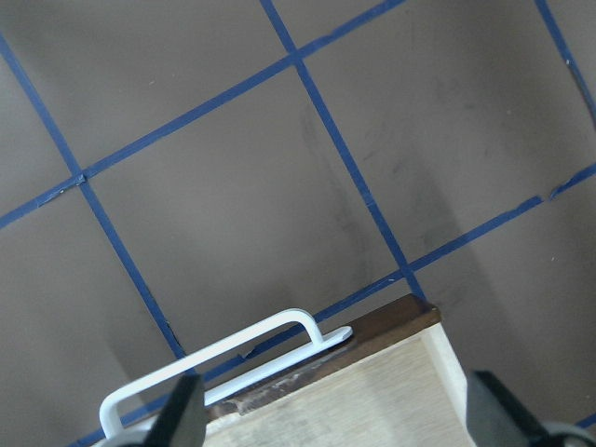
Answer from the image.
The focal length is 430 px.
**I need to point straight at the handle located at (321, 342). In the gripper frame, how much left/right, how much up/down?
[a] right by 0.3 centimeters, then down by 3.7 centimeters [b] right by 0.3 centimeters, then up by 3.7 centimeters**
a

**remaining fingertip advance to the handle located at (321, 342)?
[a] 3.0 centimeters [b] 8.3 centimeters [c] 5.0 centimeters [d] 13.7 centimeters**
d

